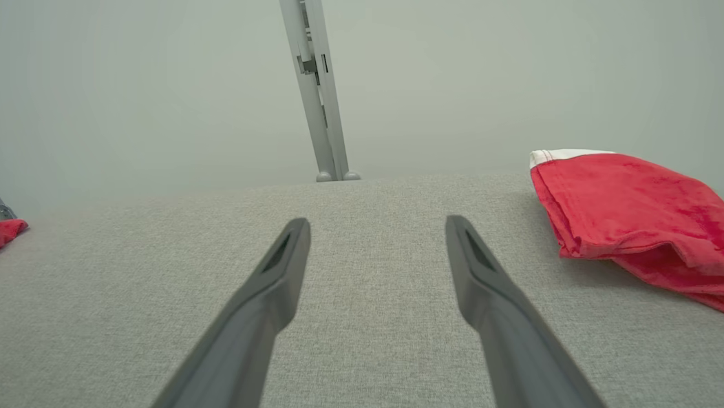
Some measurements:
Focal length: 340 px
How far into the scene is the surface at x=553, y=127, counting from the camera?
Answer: The depth is 68.4 centimetres.
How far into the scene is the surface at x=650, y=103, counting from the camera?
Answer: The depth is 63.8 centimetres.
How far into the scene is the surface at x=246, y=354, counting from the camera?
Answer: The depth is 6.7 centimetres.
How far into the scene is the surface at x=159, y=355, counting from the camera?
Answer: The depth is 26.1 centimetres.
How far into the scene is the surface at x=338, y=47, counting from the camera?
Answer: The depth is 65.8 centimetres.
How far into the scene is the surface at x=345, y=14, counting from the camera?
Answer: The depth is 62.7 centimetres.
